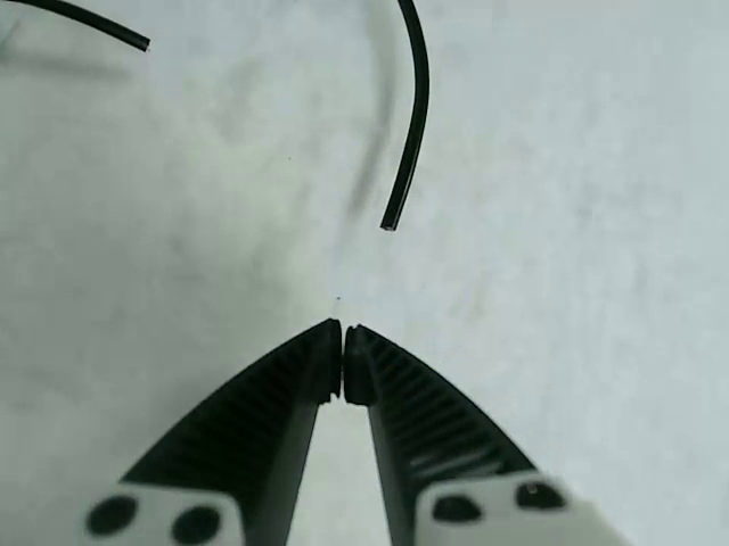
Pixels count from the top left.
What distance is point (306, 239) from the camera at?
6.7 in
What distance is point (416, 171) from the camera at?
7.1 in
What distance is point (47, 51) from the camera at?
6.5 in
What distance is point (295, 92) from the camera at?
6.9 in
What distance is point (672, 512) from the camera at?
7.2 in
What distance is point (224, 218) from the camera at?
6.6 in
